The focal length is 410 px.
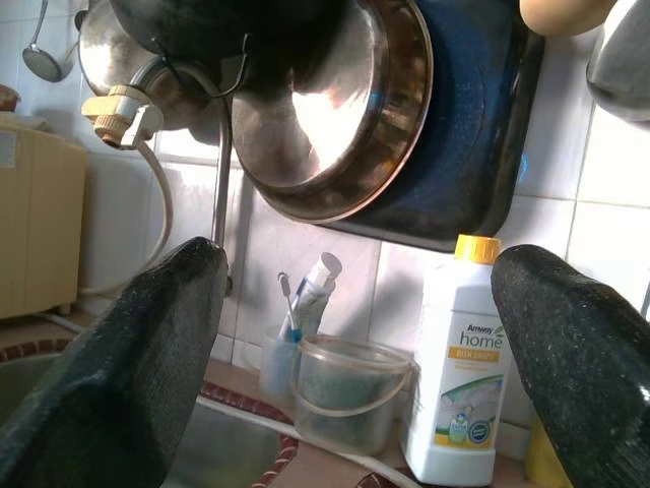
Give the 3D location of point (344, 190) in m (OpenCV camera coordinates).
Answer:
(0.019, -0.051, 0.436)

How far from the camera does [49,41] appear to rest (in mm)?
737

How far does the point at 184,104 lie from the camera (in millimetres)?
534

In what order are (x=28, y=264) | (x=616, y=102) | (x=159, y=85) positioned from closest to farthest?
1. (x=616, y=102)
2. (x=159, y=85)
3. (x=28, y=264)

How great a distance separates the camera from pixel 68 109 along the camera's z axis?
0.720 meters

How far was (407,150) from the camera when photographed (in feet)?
1.306

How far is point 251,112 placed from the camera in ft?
1.585

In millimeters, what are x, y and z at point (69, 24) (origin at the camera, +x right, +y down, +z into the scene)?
(-456, -377, 716)

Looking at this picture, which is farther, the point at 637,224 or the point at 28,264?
the point at 28,264

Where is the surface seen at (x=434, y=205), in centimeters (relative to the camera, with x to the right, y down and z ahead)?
(10.9, -3.3, 41.5)

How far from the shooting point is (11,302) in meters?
0.578

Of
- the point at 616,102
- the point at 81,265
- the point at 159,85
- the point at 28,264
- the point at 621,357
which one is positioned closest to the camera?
the point at 621,357

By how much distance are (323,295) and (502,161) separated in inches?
8.92

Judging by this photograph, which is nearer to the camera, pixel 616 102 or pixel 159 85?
pixel 616 102

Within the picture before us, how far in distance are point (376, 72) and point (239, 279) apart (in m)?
0.334

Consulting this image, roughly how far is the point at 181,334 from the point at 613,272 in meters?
0.445

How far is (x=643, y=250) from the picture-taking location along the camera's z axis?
0.384 m

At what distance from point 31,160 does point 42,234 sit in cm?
11.0

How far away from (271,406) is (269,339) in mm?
77

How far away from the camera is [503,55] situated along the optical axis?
382 millimetres

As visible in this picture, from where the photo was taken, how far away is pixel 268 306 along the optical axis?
21.81 inches

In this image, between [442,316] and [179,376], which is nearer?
[179,376]

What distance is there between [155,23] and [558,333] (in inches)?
17.73
